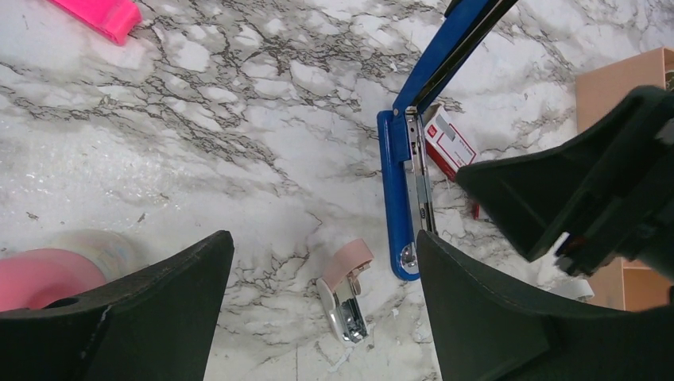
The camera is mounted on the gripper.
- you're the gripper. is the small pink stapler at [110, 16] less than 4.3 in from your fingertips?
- no
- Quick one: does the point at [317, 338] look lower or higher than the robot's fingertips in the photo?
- lower
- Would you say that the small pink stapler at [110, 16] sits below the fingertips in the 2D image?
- no
